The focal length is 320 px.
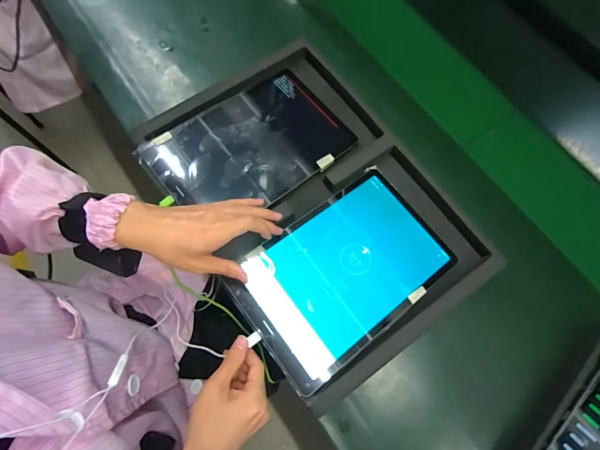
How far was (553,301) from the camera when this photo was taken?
43.0cm

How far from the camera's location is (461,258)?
1.355 feet

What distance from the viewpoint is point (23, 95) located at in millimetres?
793

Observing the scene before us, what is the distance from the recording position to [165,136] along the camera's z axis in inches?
16.83

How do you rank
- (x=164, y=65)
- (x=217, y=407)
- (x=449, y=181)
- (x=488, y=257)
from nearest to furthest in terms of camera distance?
(x=217, y=407), (x=488, y=257), (x=449, y=181), (x=164, y=65)

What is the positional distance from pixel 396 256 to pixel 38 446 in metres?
0.37

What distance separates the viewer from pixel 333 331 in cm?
37.5

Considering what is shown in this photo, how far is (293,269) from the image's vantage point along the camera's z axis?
0.40m

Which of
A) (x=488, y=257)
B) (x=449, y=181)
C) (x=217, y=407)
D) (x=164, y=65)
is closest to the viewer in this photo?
(x=217, y=407)

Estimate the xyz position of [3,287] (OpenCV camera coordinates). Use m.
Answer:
(-0.217, 0.046, 0.237)

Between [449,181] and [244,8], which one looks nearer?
[449,181]

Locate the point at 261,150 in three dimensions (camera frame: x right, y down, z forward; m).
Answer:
(-0.052, -0.102, 0.444)

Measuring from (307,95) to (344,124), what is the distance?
0.07m

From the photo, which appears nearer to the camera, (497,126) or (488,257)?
(488,257)

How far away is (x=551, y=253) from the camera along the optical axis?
0.44 metres

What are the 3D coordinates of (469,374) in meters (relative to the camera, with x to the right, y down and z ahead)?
(0.214, 0.188, 0.407)

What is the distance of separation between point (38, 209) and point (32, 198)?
0.046ft

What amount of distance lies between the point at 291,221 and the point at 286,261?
51mm

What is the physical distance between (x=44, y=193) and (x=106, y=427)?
22.1cm

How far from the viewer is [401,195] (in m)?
0.44

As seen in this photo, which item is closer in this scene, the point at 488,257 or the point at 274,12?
the point at 488,257

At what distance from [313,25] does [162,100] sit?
280 millimetres

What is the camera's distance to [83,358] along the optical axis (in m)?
0.26
